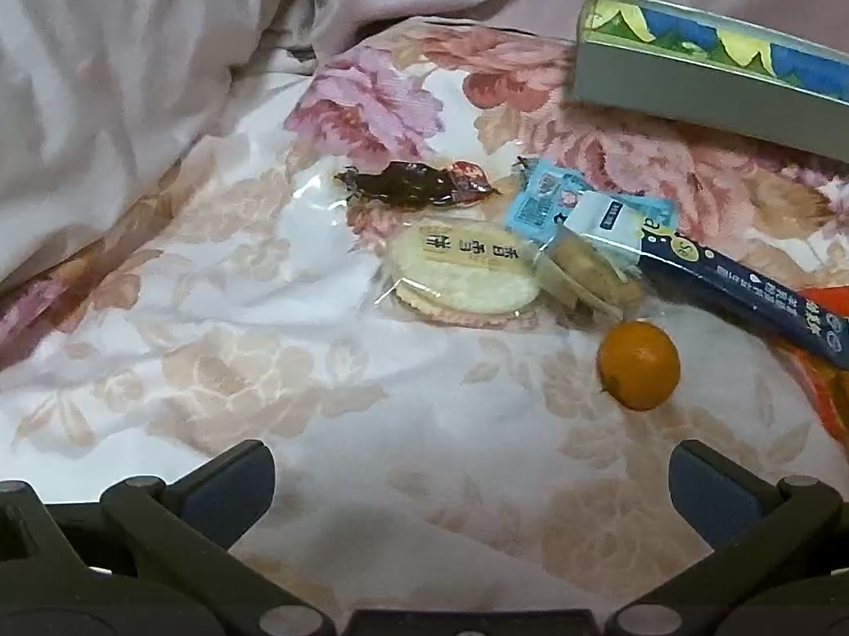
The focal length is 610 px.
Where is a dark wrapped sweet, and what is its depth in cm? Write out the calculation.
Position in the image: (411, 185)
Edge pixels: (343, 185), (491, 185)
Size in pixels = 491 - 343 = 148 px
Actual size ~ 8.5 cm
Distance = focal length * actual size / size in pixels = 610 * 8.5 / 148 = 35.0 cm
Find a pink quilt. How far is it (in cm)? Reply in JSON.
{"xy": [56, 47], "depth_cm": 21.5}
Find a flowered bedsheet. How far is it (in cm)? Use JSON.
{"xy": [268, 341], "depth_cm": 24.3}
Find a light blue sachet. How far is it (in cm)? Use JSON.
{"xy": [546, 198], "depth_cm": 33.6}
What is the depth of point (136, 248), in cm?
28.8
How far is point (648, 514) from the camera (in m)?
0.204
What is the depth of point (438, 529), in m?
0.177
